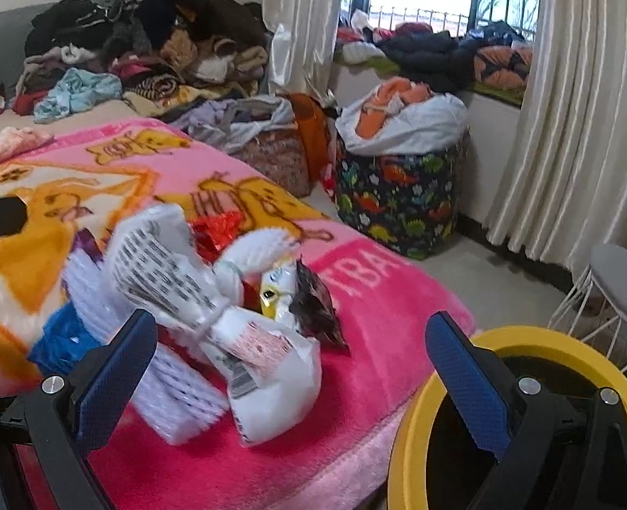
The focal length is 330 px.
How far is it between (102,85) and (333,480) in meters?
1.537

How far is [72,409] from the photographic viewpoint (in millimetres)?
58

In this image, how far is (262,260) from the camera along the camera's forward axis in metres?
0.261

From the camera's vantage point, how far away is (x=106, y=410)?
6.9 centimetres

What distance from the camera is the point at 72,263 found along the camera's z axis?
0.629 ft

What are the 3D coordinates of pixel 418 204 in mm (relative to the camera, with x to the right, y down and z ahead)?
(373, -171, 1128)

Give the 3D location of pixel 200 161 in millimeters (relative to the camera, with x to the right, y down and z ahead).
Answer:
(-188, -152, 515)

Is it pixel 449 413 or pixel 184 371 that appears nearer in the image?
pixel 184 371

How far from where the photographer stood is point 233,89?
63.04 inches

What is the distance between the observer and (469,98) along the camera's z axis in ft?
3.951

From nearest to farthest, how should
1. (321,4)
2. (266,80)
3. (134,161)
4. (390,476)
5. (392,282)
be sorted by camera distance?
(390,476) < (392,282) < (134,161) < (321,4) < (266,80)

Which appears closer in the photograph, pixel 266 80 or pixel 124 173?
pixel 124 173

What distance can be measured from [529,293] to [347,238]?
3.774 ft

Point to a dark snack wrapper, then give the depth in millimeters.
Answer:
[316,306], 231 millimeters

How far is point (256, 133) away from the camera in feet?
4.231

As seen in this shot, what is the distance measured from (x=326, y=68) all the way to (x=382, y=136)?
0.792 meters

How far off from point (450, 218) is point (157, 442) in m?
1.276

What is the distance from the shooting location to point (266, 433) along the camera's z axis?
0.165 m

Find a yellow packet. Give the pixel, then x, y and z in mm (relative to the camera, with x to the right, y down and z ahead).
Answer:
[275,295], at (-28, 30, 243)
